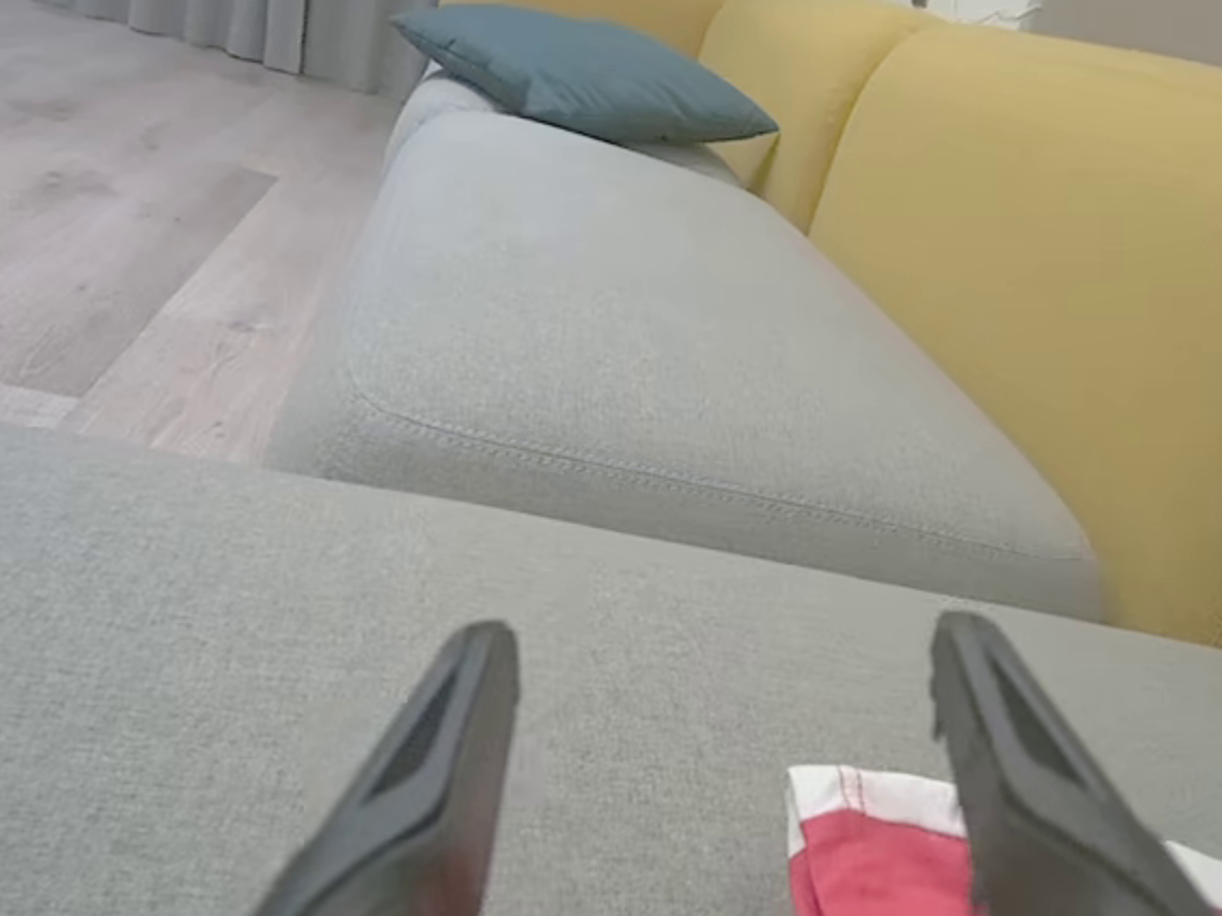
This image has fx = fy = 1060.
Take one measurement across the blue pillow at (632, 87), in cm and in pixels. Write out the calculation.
Physical size ≈ 66.3 cm
Endpoints: (394, 22), (777, 127)
Size in pixels = √((777 − 394)² + (127 − 22)²) = 397 px
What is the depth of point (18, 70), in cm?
232.7
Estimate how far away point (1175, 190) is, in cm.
84.2
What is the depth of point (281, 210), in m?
2.012
